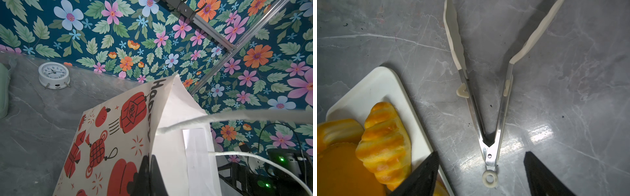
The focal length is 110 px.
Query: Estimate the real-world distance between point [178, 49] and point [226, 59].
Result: The real-world distance between point [178, 49] and point [226, 59] is approximately 36.3 centimeters.
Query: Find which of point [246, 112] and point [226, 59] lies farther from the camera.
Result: Depth comparison of point [246, 112] and point [226, 59]: the farther is point [226, 59].
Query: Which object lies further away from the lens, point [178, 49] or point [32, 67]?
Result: Comparing point [178, 49] with point [32, 67], the object at greater depth is point [178, 49].
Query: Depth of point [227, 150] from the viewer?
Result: Relative to the camera, point [227, 150] sits at a depth of 68.0 centimeters.
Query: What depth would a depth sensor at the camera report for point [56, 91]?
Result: Along the camera's viewing axis, point [56, 91] is 39.0 centimeters out.
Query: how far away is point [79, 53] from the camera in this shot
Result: The z-distance from the camera to point [79, 53] is 49.0 centimeters.
